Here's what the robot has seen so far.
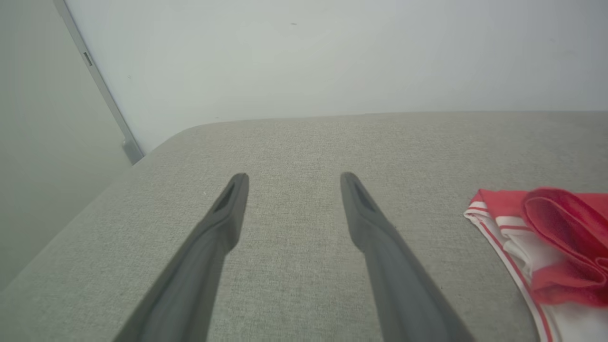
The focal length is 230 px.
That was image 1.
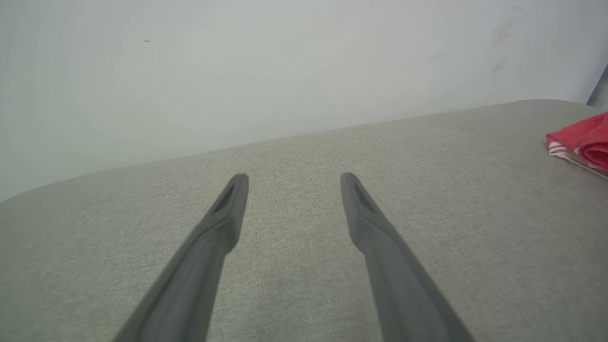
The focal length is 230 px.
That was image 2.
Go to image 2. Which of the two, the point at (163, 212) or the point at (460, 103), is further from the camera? The point at (460, 103).
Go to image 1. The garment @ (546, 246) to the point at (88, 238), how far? 45.0 centimetres.
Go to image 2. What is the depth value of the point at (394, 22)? 51.1 centimetres.
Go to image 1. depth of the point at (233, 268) 20.6 centimetres.
